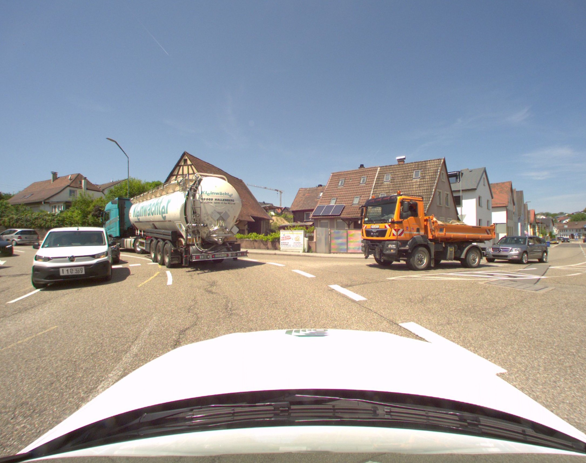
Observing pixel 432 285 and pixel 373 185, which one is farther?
pixel 373 185

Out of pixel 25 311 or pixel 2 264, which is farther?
pixel 2 264

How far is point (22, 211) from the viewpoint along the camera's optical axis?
32.6 metres

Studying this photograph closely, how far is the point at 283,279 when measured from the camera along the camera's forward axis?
8.08 m

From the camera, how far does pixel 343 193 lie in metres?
26.4

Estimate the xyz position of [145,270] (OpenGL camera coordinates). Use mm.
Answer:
(-6136, -1606, -11205)

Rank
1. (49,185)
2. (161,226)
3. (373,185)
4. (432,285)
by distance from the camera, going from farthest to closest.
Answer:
(49,185)
(373,185)
(161,226)
(432,285)

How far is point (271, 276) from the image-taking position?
8.67m

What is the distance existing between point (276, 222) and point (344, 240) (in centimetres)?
2776

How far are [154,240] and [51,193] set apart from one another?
42.8 metres

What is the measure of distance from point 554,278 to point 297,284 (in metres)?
9.13

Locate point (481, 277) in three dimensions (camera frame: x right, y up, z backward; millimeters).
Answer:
(6306, -1524, -8484)

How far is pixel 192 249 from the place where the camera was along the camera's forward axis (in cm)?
973

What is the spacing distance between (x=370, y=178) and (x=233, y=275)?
20.5m

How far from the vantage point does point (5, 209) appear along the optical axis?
3276 centimetres

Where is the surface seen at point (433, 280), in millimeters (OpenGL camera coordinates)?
(4273, -1466, -7782)

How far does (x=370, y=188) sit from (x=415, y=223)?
51.2 feet

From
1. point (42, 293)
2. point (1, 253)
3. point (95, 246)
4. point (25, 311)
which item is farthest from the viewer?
point (1, 253)

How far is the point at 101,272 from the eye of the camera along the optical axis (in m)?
8.24

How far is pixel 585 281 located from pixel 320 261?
31.8 ft

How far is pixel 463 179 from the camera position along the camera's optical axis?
30.4 meters

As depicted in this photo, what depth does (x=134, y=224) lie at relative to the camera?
17.9 metres
